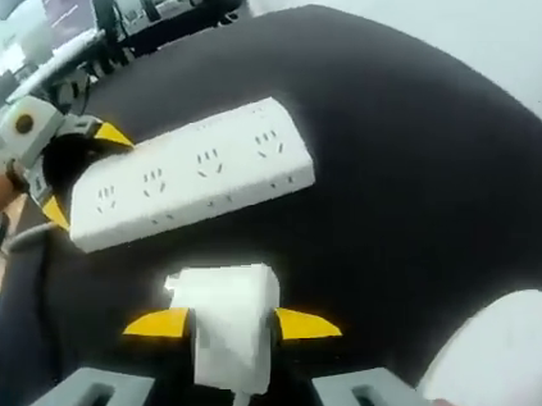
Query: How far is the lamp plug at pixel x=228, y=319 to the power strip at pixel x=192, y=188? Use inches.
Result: About 4.1 in.
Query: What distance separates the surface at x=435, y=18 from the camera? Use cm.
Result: About 30.0 cm.
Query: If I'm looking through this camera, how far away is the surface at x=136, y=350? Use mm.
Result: About 66 mm.
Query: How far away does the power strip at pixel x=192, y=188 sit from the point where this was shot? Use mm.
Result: About 184 mm.
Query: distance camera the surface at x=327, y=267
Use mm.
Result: About 161 mm.
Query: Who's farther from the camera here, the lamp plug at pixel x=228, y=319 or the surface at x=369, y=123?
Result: The surface at x=369, y=123.
